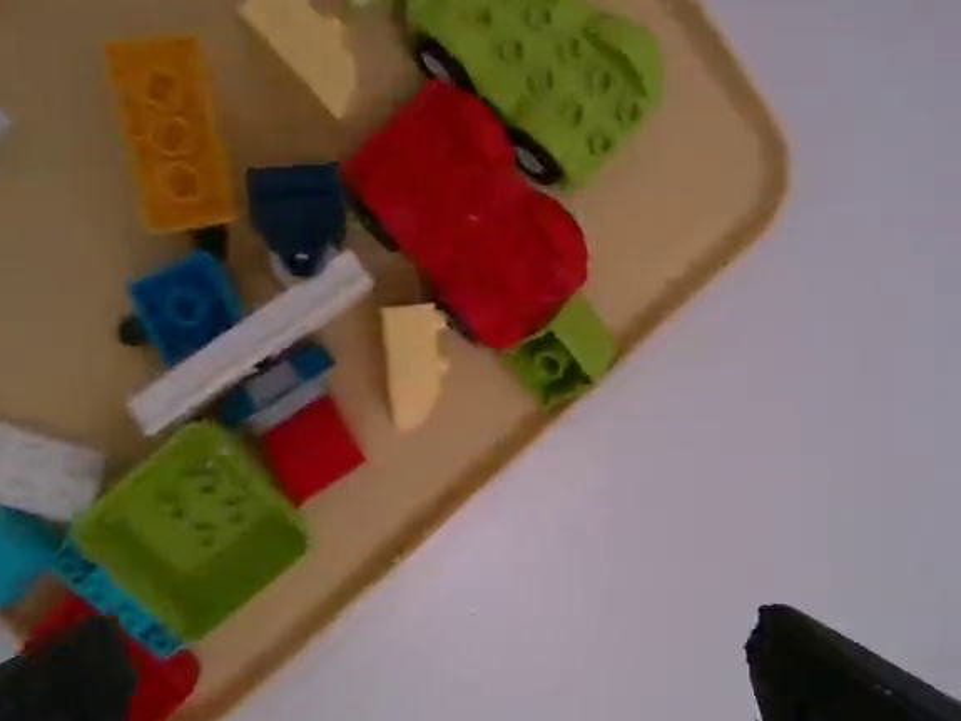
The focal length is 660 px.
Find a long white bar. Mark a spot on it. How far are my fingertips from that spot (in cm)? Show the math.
Where the fingertips would meet: pixel (443, 645), depth ≈ 9.5 cm
Long white bar: pixel (251, 343), depth ≈ 23.2 cm
Ahead = object depth − fingertip depth = 23.2 − 9.5 = 13.7 cm
Right of the fingertips ≈ -6.8 cm
Down from the fingertips ≈ -5.7 cm
Distance = √(ahead² + right² + down²) = √(13.7² + (-6.8)² + (-5.7)²) = 16.3 cm
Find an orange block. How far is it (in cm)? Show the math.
Position in the image: (167, 136)
Edge pixels: (150, 40), (194, 228)
Span in pixels = √((194 − 150)² + (228 − 40)²) = 193 px
Actual span ≈ 6.4 cm
Depth = focal length × actual span ÷ span in pixels = 660 × 6.4 ÷ 193 = 21.9 cm
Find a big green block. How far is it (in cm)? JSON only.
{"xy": [194, 527], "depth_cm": 24.5}
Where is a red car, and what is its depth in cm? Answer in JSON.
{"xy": [468, 208], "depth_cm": 24.6}
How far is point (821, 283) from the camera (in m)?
0.305
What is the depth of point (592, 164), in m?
0.256
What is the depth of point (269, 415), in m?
0.260
